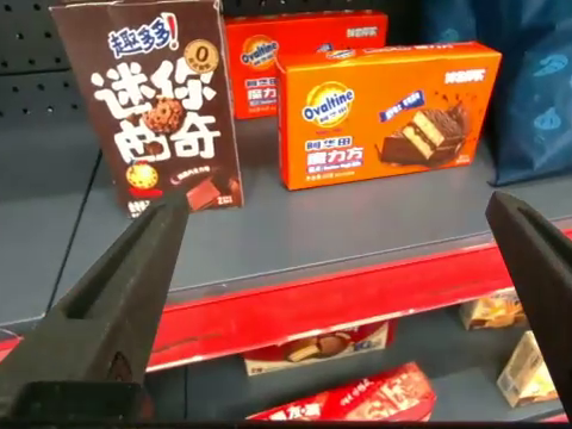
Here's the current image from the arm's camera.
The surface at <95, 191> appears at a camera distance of 34.6 cm.
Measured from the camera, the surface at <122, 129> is 25.9 cm away.
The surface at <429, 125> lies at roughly 31.0 cm from the camera.
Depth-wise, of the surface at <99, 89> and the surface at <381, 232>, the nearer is the surface at <99, 89>.
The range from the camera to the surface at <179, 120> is 25.9 cm.
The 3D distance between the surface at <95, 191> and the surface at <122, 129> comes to 10.9 cm.
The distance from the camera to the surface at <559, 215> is 28.2 cm.
